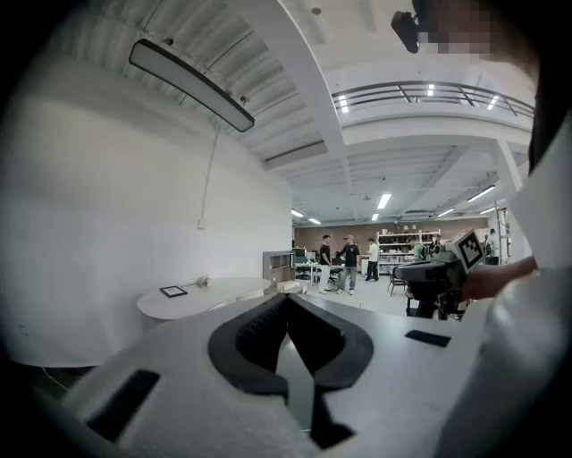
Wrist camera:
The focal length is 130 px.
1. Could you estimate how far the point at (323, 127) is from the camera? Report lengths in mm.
1239 mm
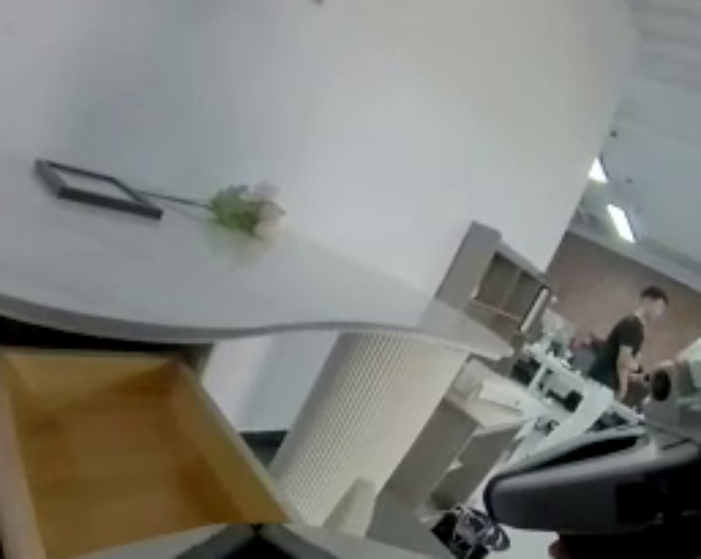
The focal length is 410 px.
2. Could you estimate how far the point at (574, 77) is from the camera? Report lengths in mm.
1767 mm
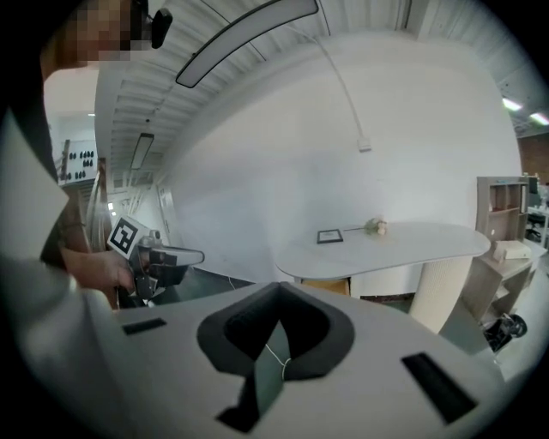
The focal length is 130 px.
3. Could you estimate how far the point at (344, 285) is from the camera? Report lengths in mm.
548 mm
